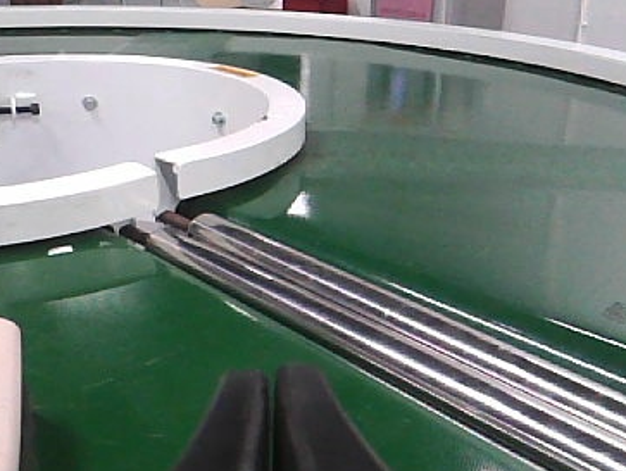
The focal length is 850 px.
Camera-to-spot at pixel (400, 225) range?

It's 68.7 cm away.

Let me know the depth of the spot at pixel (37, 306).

The depth is 53.4 cm.

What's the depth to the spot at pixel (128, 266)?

I'd estimate 59.6 cm.

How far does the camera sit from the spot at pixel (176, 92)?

It's 109.2 cm away.

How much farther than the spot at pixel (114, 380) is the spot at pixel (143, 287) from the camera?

Something like 10.8 cm.

